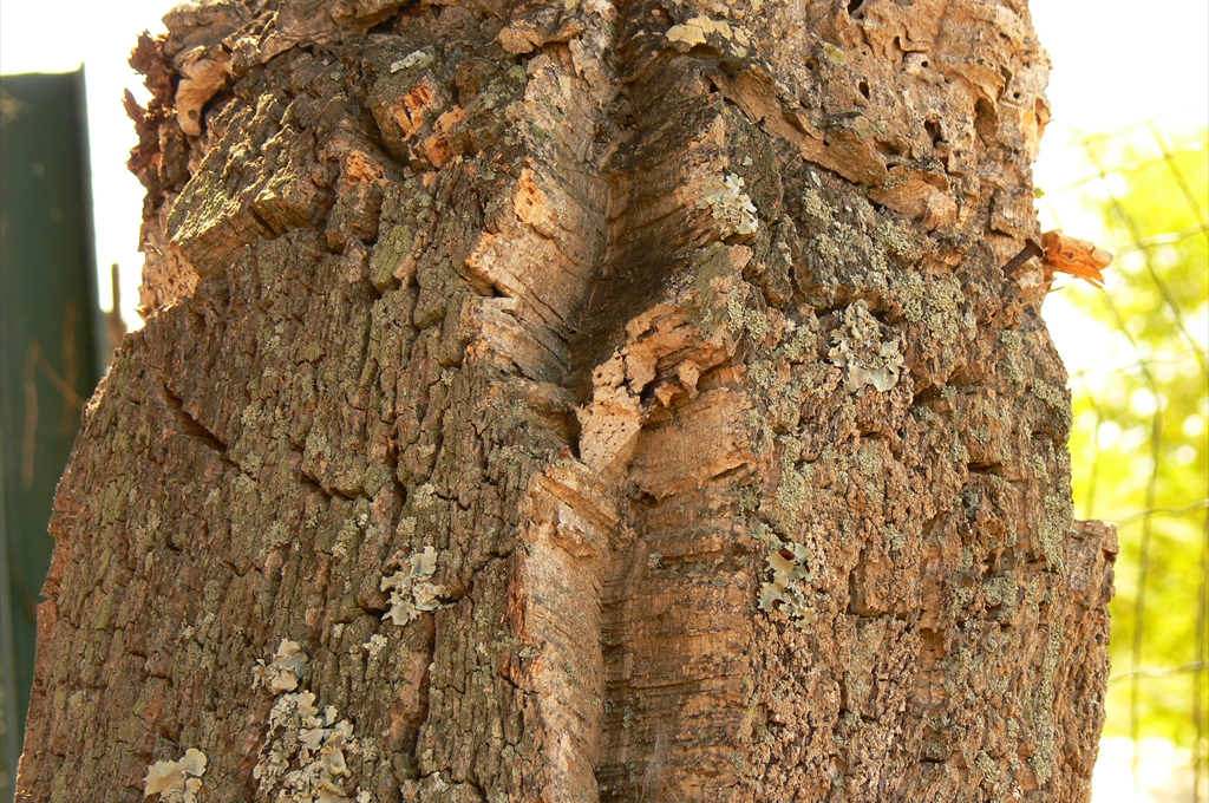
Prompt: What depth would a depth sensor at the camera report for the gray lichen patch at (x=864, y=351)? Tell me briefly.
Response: Approximately 67 cm.

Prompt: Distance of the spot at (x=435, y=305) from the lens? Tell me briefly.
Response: The camera is 66 cm from the spot at (x=435, y=305).

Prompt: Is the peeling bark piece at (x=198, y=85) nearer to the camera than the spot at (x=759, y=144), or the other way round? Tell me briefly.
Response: Going with the spot at (x=759, y=144).

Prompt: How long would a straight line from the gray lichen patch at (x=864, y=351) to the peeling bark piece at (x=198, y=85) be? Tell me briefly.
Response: Approximately 36 cm.

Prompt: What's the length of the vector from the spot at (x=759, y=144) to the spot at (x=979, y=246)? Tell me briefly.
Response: approx 12 cm

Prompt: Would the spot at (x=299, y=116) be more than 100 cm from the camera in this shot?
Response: no

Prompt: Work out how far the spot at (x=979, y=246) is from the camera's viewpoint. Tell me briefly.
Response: Looks like 72 cm.

